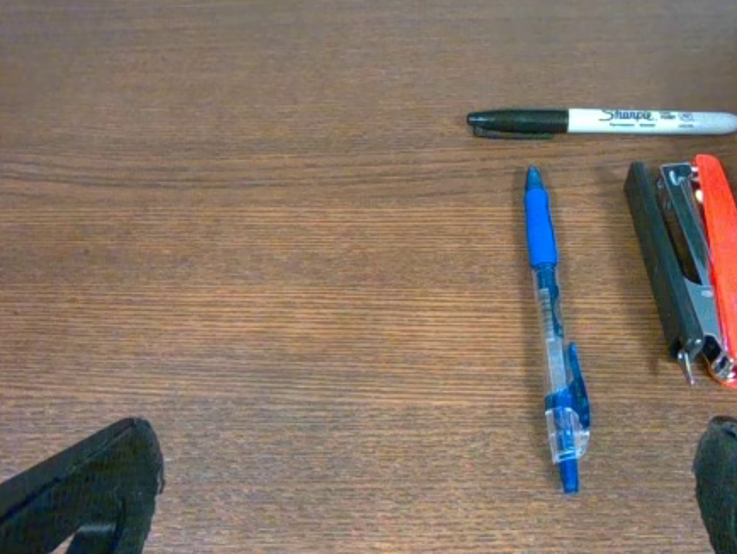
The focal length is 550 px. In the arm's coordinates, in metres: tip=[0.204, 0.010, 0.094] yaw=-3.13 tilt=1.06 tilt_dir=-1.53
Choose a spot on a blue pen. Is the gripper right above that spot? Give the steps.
Blue pen: pixel (566, 395)
Going straight down, the gripper lands at: (446, 534)
Offset right in the picture ≈ 0.045 m
Offset up in the picture ≈ 0.045 m
Picture right, in the arm's axes = (cos(yaw), sin(yaw)) = (cos(-3.13), sin(-3.13)) = (-1.000, -0.012)
Picture up, in the arm's axes = (-sin(yaw), cos(yaw)) = (0.012, -1.000)
Move = offset right * picture right + offset up * picture up = 0.045 * (-1.000, -0.012) + 0.045 * (0.012, -1.000) = (-0.044, -0.046) m
Goal = tip + move = (0.204, 0.010) + (-0.044, -0.046) = (0.160, -0.036) m
Length of the move = sqrt((-0.044)^2 + (-0.046)^2) = 0.064 m
Lined up (within 0.02 m)? 0.064 >= 0.02, so no
